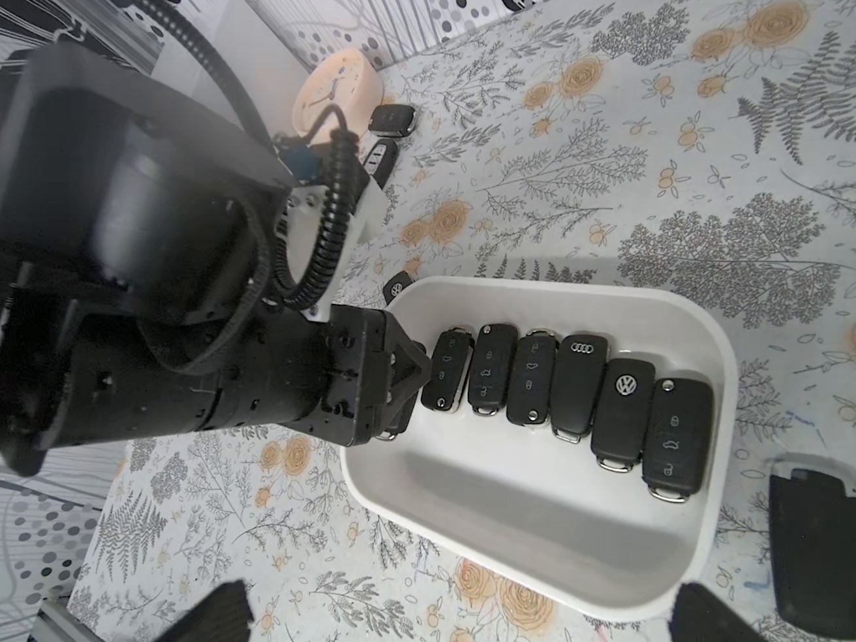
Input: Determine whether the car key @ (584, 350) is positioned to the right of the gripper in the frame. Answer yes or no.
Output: yes
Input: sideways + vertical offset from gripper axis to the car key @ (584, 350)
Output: right: 84 mm; down: 42 mm
